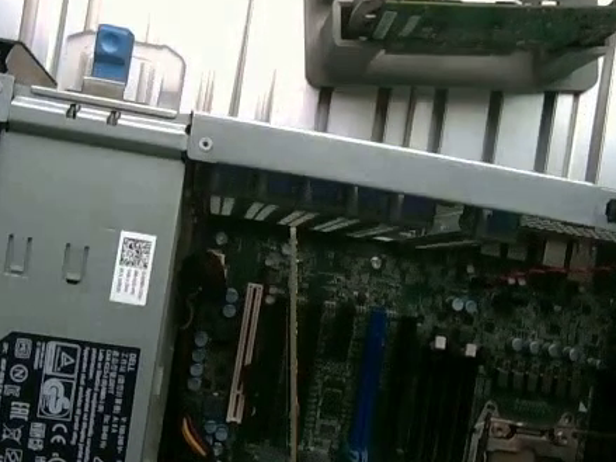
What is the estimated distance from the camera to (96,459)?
0.19 metres

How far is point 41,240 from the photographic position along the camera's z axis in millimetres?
190

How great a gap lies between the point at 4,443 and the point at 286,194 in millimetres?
148

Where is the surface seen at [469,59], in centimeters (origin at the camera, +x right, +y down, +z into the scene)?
(10.9, -11.5, 39.3)

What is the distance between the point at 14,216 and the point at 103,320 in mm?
48

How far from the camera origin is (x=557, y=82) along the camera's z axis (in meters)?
0.41

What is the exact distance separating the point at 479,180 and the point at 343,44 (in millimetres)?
165

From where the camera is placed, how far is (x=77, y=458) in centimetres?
18.7

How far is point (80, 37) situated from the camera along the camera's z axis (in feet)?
1.17

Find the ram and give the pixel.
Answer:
(296, 355)

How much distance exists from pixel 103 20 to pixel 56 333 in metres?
0.25

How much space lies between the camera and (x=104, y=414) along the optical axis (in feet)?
0.62

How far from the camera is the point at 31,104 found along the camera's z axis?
189mm

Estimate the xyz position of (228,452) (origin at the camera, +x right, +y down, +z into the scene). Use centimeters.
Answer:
(-5.1, 14.1, 33.7)

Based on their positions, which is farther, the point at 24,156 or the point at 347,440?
the point at 347,440

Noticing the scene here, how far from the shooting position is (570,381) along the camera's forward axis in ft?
1.24

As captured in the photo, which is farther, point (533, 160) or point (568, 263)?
point (533, 160)

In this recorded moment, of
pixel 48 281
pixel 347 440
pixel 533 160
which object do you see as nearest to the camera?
pixel 48 281
